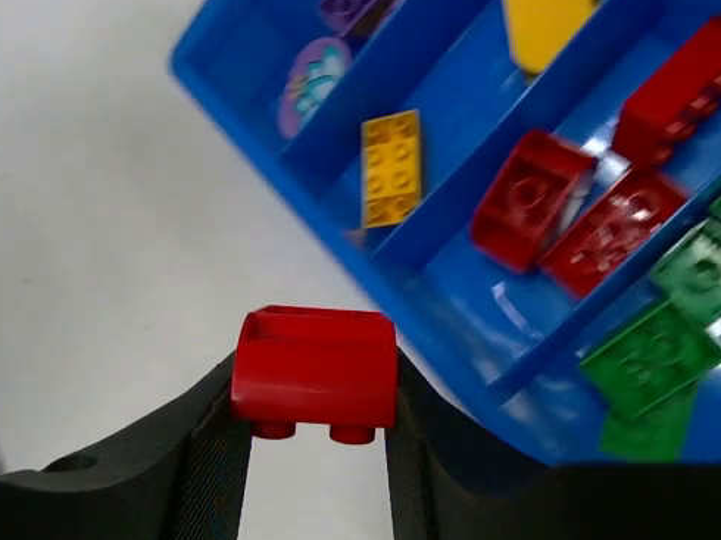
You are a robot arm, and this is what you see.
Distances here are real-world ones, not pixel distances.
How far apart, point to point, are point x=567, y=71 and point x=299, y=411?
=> 21.9 cm
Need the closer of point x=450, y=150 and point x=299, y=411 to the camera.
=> point x=299, y=411
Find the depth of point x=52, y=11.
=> 54.2 cm
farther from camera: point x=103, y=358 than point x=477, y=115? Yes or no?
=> yes
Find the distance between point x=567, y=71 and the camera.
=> 26.3 cm
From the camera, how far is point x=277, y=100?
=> 39.0 cm
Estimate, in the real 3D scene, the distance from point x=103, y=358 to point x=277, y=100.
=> 23.8 cm
